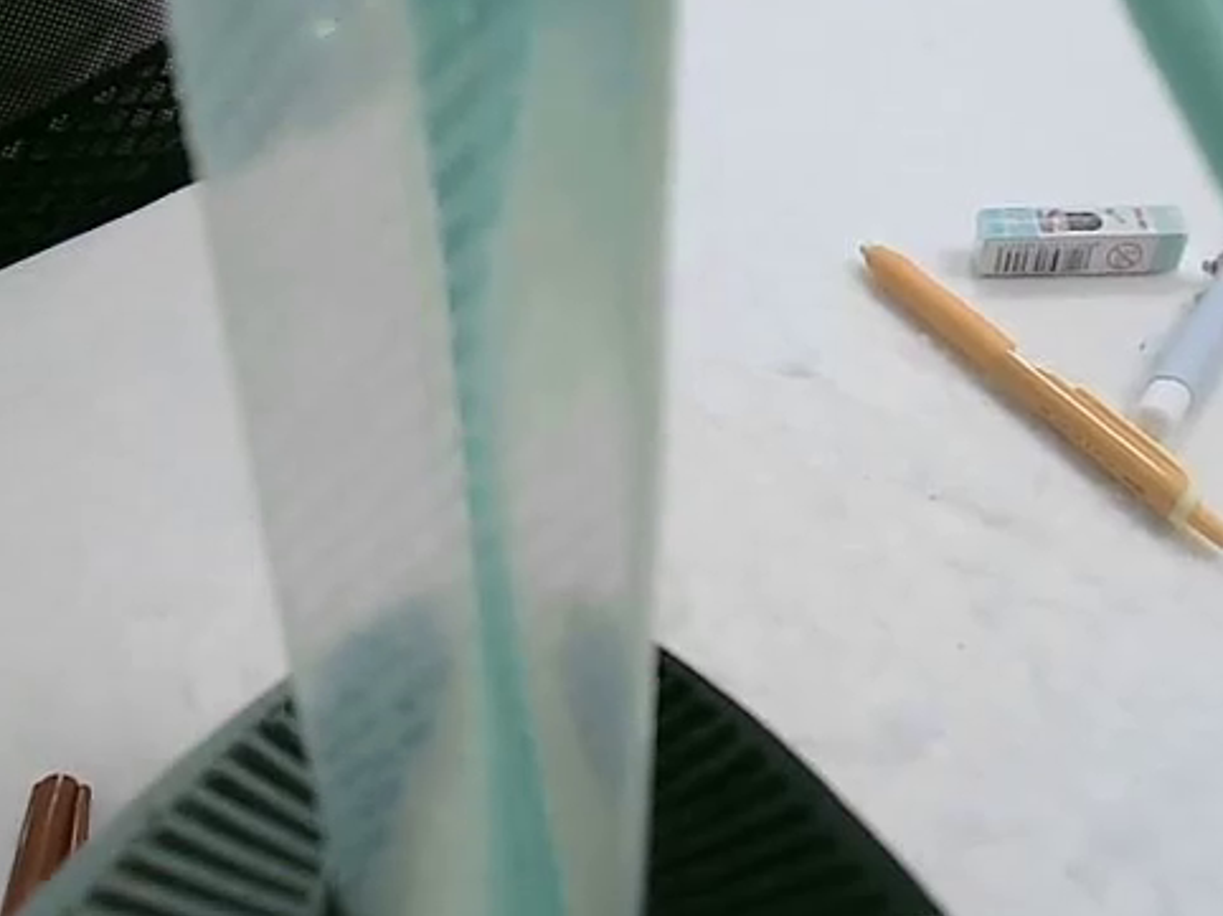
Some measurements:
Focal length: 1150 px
Counting pixel columns from the left edge, does the orange pen near column 1049, row 397 come after the middle column? Answer in JSON.
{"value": "yes"}
Would tapping the small teal-printed box near column 1079, row 242 from the right move it closer to the middle of the image? Answer in JSON.
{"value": "yes"}
